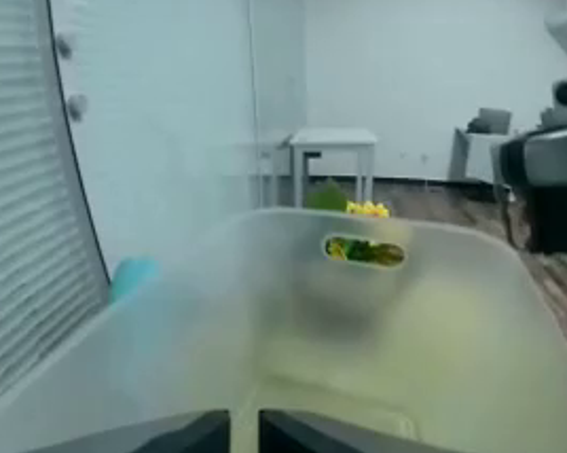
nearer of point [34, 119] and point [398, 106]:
point [34, 119]
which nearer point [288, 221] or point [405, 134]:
point [288, 221]
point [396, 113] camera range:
312.7 centimetres
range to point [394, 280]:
34.8 centimetres
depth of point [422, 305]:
34.2 centimetres
